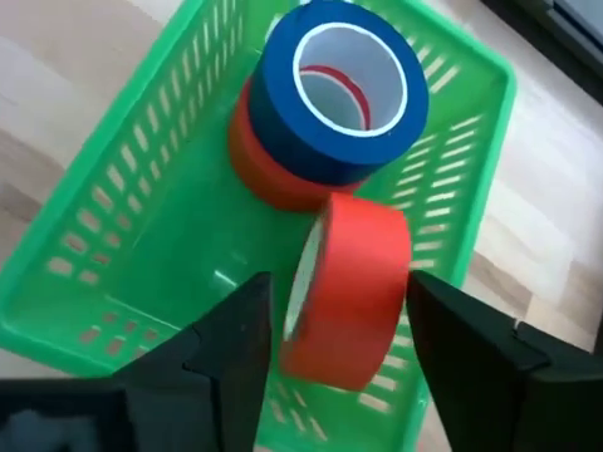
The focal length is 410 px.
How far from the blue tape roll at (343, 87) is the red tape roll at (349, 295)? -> 8.2 cm
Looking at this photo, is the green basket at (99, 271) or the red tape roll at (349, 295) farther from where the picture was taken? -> the green basket
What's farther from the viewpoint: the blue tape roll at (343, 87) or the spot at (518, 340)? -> the blue tape roll at (343, 87)
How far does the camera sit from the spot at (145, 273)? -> 15.4 cm
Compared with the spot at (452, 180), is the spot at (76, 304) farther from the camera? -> nope
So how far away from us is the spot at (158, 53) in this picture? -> 11.7 cm
